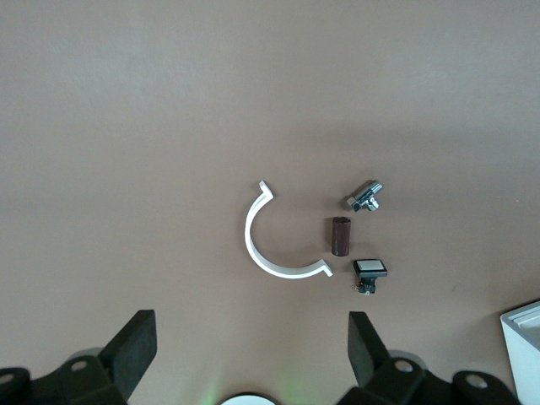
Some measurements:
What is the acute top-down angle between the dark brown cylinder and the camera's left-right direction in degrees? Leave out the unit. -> 90
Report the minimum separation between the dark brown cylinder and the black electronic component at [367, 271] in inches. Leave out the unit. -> 1.3
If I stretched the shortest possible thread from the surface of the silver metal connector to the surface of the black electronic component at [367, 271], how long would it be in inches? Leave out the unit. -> 3.7
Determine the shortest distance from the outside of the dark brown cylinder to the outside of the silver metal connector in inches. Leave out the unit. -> 0.7
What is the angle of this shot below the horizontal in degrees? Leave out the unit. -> 72
